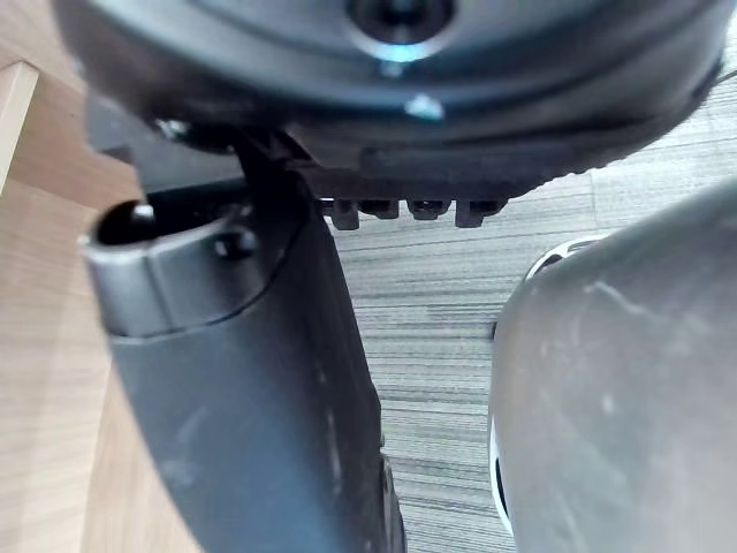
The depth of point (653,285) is seven centimetres.
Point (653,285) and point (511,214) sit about fifty-eight centimetres from each other.
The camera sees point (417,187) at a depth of eight centimetres.
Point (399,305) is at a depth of sixty-four centimetres.
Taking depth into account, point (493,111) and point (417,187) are three centimetres apart.
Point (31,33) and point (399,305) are fifty-seven centimetres apart.
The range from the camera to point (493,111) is five centimetres.
